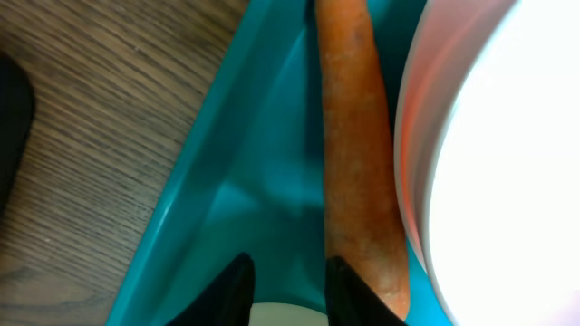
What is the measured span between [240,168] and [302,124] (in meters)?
0.028

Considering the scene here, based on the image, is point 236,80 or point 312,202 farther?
point 312,202

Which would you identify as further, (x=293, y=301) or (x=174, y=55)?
(x=293, y=301)

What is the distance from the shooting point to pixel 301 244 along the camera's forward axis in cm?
12.1

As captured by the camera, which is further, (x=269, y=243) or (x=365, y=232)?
(x=269, y=243)

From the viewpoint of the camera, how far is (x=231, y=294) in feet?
0.219

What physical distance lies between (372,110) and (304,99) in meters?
0.027

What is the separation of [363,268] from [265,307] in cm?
6.1

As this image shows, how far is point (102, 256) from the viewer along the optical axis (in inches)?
4.90

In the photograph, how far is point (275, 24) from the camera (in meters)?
0.088

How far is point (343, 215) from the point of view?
90 mm

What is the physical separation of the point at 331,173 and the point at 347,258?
27 millimetres

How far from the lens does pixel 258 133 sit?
0.106 meters

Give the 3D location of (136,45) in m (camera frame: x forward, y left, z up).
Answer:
(0.099, 0.052, 0.040)

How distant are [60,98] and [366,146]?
0.107 m

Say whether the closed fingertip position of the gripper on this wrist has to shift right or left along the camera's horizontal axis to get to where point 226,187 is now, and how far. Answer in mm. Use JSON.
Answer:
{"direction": "left", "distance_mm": 24}

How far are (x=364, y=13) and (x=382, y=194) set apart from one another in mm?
53

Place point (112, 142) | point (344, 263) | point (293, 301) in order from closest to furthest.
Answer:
point (344, 263) → point (112, 142) → point (293, 301)

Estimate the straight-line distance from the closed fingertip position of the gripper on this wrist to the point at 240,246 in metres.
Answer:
0.032

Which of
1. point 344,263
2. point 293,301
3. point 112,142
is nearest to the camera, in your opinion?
point 344,263

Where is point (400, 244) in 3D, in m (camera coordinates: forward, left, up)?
(0.092, -0.034, -0.025)

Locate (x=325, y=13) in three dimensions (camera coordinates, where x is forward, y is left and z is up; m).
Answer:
(0.084, -0.010, 0.043)

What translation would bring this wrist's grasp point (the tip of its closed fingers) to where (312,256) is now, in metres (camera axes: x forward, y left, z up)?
(0.028, -0.010, -0.005)

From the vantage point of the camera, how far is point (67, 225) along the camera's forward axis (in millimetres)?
119

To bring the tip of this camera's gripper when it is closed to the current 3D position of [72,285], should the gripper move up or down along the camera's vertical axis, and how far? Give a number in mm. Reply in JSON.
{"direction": "down", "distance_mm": 20}

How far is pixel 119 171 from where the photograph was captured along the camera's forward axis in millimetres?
113

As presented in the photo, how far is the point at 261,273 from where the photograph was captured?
12.5 cm
